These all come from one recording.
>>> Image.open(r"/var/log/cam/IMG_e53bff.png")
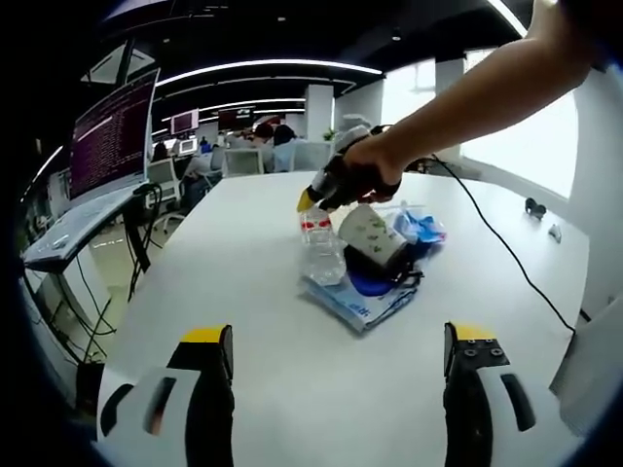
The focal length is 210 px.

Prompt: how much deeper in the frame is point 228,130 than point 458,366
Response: About 260.3 centimetres.

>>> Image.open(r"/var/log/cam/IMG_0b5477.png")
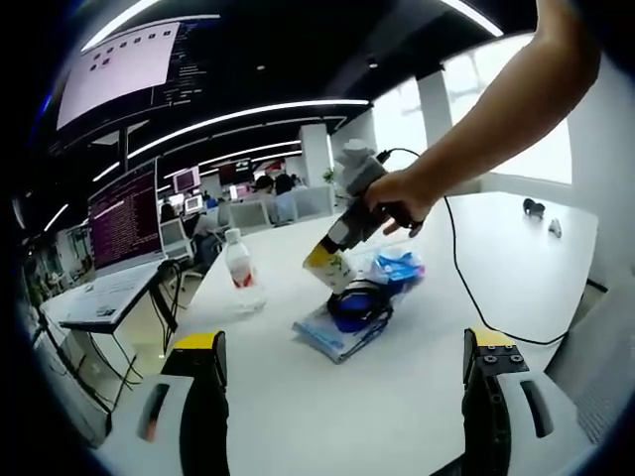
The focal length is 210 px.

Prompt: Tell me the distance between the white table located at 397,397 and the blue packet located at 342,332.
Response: About 14.6 centimetres.

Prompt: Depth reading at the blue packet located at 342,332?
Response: About 32.3 centimetres.

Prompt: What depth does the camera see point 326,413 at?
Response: About 19.0 centimetres.

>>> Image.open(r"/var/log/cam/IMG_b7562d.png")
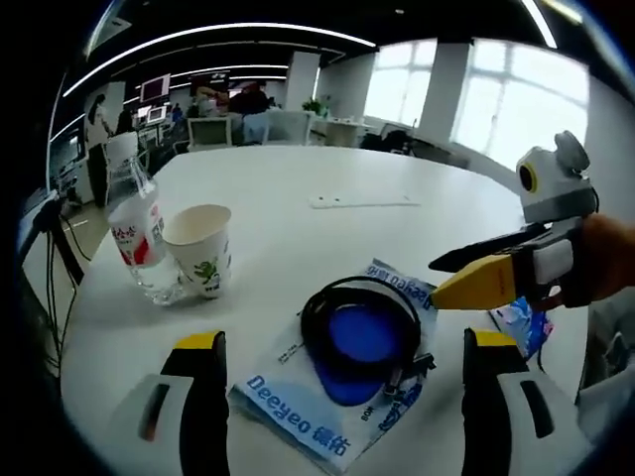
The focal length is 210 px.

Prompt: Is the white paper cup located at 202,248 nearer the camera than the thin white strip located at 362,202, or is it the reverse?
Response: The white paper cup.

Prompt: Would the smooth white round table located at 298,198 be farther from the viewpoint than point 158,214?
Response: Yes.

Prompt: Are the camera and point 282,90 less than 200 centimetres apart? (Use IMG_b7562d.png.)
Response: No.

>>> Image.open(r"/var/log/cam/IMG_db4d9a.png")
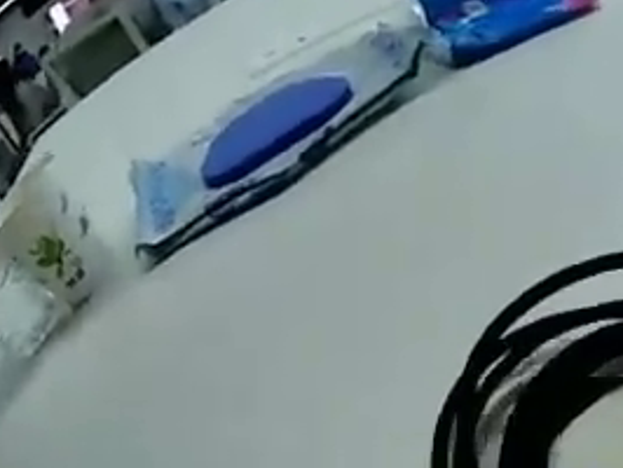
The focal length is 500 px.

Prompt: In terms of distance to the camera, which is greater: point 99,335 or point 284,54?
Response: Point 284,54.

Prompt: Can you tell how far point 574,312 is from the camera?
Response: About 13.8 centimetres.

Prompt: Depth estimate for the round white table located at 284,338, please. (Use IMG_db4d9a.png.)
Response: About 20.0 centimetres.

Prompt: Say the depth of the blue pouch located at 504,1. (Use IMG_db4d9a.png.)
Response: About 31.7 centimetres.

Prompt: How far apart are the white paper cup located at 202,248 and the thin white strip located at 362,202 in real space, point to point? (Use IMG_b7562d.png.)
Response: About 35.1 centimetres.

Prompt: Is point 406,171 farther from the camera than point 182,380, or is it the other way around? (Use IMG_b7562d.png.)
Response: Point 406,171.

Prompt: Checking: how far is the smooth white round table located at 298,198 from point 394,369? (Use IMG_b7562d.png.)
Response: About 35.2 centimetres.

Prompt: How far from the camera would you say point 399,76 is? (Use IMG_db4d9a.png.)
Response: About 28.3 centimetres.

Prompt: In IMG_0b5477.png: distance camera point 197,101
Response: About 243.1 centimetres.

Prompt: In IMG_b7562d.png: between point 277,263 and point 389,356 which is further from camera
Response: Point 277,263.

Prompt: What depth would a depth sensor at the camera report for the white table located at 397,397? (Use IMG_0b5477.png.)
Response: About 19.8 centimetres.

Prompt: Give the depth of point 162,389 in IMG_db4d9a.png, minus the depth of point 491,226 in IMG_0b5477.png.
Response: -47.8 centimetres.

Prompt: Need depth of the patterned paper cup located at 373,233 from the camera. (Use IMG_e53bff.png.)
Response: About 27.0 centimetres.

